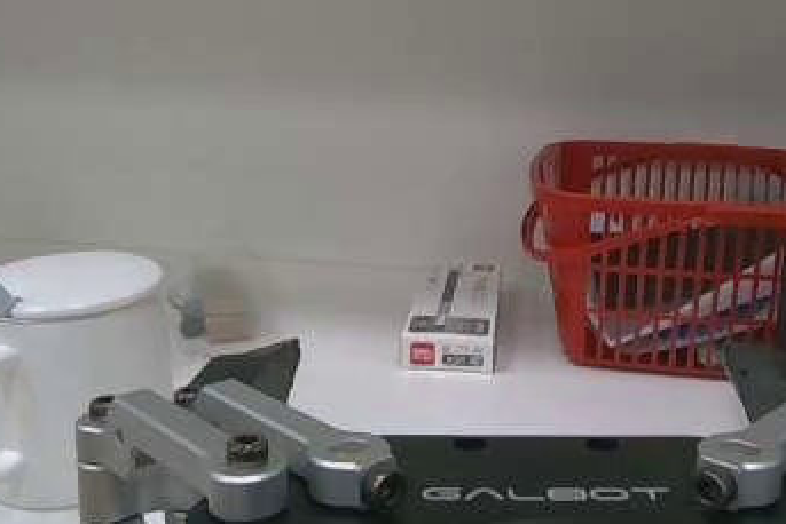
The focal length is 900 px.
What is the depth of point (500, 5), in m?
0.68
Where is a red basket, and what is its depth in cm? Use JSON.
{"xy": [667, 236], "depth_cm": 51.2}
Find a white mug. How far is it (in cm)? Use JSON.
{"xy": [85, 335], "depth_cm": 39.1}
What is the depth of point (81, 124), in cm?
74.5
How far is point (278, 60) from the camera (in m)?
0.71
